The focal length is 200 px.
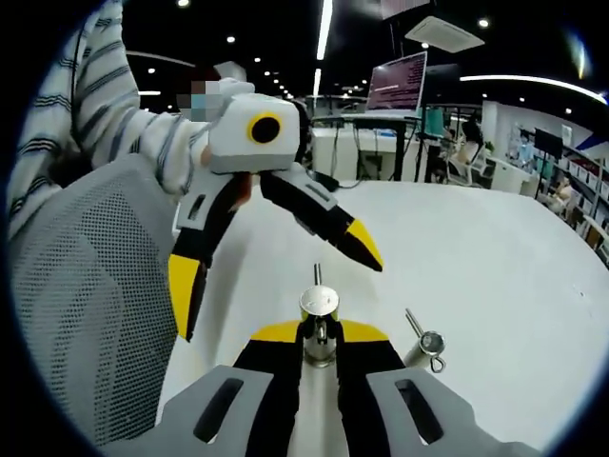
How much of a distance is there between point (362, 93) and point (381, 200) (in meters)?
5.353

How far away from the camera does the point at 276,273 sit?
0.655 ft

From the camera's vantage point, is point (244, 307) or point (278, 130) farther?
point (244, 307)

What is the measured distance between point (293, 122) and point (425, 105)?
73.02 inches

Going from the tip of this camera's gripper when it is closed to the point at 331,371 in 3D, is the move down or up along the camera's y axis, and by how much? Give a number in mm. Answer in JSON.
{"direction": "down", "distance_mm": 32}

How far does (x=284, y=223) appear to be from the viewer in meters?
0.291

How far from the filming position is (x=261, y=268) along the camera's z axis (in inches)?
8.13

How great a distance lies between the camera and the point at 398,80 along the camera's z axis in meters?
0.500

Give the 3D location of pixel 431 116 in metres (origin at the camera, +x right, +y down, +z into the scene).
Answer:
(1.021, -1.013, 1.327)

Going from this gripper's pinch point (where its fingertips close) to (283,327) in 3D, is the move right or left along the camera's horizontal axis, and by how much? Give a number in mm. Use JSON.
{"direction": "left", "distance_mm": 20}

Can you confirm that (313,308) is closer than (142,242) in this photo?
Yes

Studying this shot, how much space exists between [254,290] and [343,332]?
0.360 feet

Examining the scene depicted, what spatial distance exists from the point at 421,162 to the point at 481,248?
76.29 inches

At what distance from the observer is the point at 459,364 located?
0.325 ft

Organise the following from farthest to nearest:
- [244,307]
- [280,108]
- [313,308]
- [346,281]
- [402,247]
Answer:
[402,247] → [346,281] → [244,307] → [280,108] → [313,308]

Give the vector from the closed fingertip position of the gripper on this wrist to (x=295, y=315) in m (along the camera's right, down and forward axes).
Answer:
(-0.019, 0.006, 0.030)

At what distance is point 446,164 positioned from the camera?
180.4 centimetres

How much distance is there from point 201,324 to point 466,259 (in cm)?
30.3

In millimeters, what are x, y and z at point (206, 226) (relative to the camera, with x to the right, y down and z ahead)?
(-71, -4, 119)

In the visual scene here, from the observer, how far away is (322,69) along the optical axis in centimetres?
377.7

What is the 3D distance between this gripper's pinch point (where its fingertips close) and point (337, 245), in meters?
0.071

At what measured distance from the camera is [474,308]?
5.52 inches

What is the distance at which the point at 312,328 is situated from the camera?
0.103 meters

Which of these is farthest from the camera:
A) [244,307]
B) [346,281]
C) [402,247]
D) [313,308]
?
[402,247]

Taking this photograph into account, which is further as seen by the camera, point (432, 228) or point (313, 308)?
point (432, 228)

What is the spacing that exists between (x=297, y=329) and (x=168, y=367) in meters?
0.116

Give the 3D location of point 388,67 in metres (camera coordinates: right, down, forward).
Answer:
(0.284, -0.633, 0.537)
